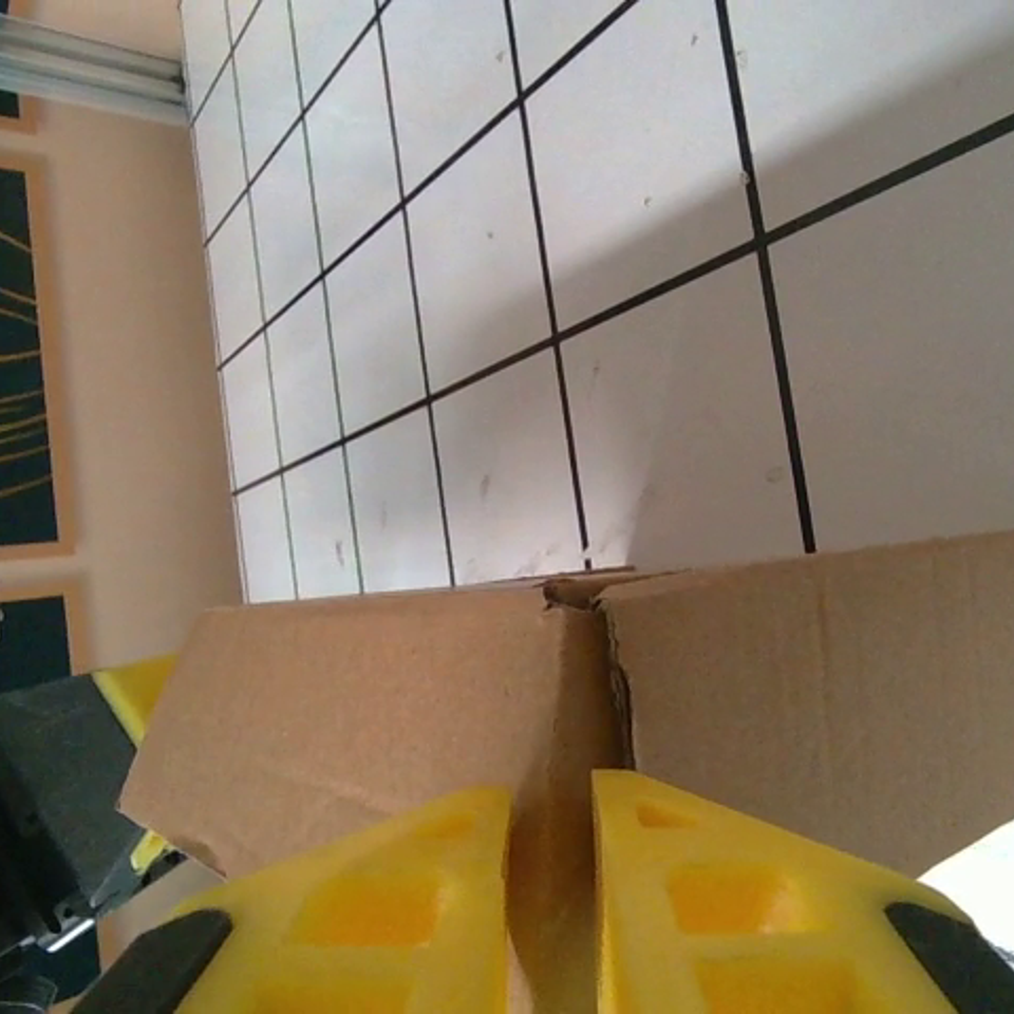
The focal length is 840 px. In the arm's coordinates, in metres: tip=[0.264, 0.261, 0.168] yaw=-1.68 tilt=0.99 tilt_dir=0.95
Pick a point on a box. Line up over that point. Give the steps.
Box: pixel (884, 702)
Going straight down, the gripper lands at: (767, 752)
Gap right in the image ~ 0.000 m
Gap up in the image ~ 0.002 m
Image right, in the arm's axes = (cos(yaw), sin(yaw)) = (cos(-1.68), sin(-1.68)) = (-0.109, -0.994)
Image up, in the arm's axes = (-sin(yaw), cos(yaw)) = (0.994, -0.109)
Move = gap right * image right + gap up * image up = 0.000 * (-0.109, -0.994) + 0.002 * (0.994, -0.109) = (0.002, 0.000) m
Target = tip + move = (0.264, 0.261) + (0.002, 0.000) = (0.266, 0.261) m
Distance to move = sqrt(0.002**2 + 0.000**2) = 0.002 m
Already lined up (within 0.02 m)? 0.002 < 0.02, so yes
